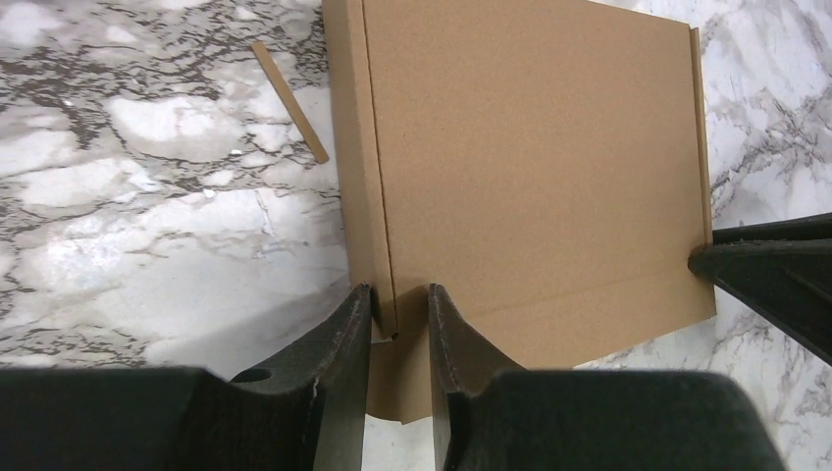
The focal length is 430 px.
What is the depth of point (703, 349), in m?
0.281
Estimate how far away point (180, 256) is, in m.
0.143
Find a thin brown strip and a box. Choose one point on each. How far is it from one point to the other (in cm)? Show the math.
Thin brown strip: at (261, 53), depth ≈ 15.7 cm
Box: at (518, 115), depth ≈ 16.8 cm
Offset across the image ≈ 10.0 cm
Depth offset = 16.8 - 15.7 = 1.1 cm
Total distance = sqrt(offset across the image^2 + depth offset^2) = sqrt(10.0^2 + 1.1^2) = 10.1 cm
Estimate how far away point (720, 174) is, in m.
0.299
